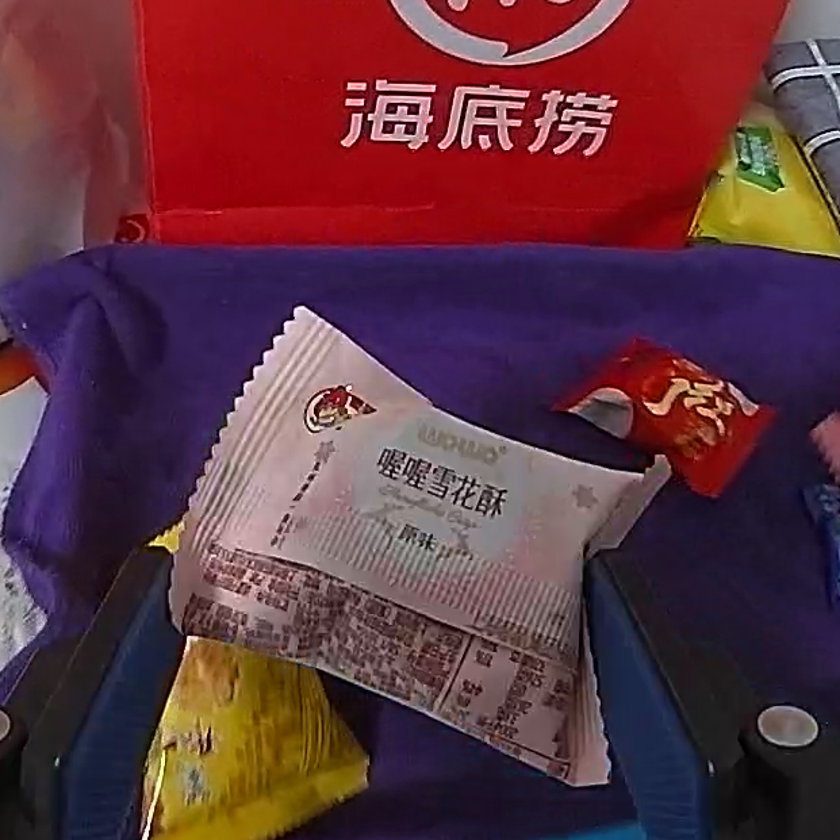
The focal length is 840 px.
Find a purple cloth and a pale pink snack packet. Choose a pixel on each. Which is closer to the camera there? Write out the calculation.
Purple cloth: at (464, 307), depth: about 31.5 cm
Pale pink snack packet: at (397, 497), depth: about 11.4 cm
Depths: 11.4 < 31.5
Closer to the camera: pale pink snack packet
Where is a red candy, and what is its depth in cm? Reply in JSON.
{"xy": [667, 415], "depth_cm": 28.5}
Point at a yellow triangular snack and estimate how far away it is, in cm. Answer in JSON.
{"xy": [248, 754], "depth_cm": 17.7}
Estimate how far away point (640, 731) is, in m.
0.086
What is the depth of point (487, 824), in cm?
20.0
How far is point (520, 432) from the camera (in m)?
0.296
